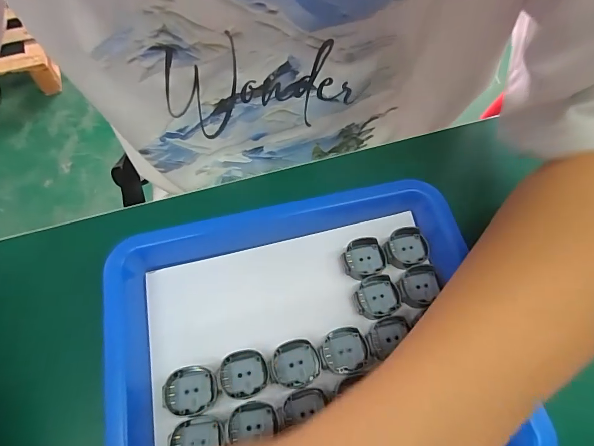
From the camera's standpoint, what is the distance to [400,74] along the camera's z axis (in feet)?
0.848

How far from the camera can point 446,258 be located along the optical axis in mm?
228

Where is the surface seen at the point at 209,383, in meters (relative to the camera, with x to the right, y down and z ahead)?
(-0.050, 0.090, 0.204)

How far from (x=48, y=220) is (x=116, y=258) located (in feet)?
3.478

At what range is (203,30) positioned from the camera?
0.211m

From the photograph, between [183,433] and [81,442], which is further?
[81,442]

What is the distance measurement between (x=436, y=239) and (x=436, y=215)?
16 millimetres

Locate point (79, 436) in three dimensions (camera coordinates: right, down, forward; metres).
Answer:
(-0.142, 0.139, 0.236)

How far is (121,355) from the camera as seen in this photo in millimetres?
200

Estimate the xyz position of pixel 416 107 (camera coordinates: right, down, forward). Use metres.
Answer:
(0.094, -0.090, 0.283)

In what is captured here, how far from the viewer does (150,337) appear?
0.721ft

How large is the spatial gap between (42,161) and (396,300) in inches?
52.31

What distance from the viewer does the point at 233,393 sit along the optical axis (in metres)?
0.201

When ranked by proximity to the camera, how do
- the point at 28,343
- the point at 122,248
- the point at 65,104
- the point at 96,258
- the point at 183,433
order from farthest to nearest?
1. the point at 65,104
2. the point at 96,258
3. the point at 28,343
4. the point at 122,248
5. the point at 183,433

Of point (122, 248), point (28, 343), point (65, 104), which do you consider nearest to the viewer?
point (122, 248)

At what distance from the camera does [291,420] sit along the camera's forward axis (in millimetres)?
196

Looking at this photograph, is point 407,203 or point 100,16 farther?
point 407,203

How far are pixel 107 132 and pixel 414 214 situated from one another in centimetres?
125.2

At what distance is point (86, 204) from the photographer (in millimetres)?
1099

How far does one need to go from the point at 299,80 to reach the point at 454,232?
0.145 m

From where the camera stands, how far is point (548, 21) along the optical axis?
0.597ft

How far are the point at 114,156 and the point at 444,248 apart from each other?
120.6cm
